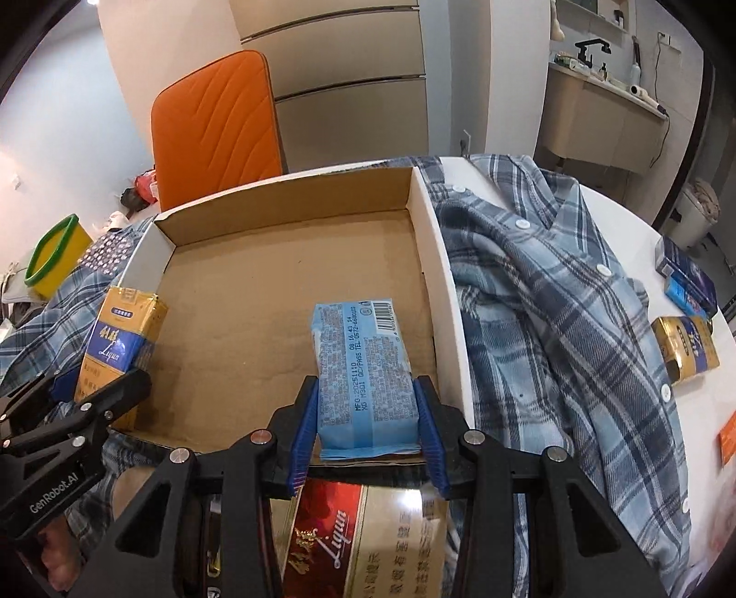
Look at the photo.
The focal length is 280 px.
What is the direct line distance between the blue plaid shirt at pixel <543, 322> and the red-and-gold carton at pixel <359, 537>, in cm?
13.9 centimetres
If I drew a straight line from the surface at <221, 259> to the light blue tissue packet at pixel <363, 373>, how long would it be, in cm?
16.9 centimetres
Okay, the blue plaid shirt at pixel <543, 322> versus the red-and-gold carton at pixel <359, 537>: which one's closer to the camera?
the red-and-gold carton
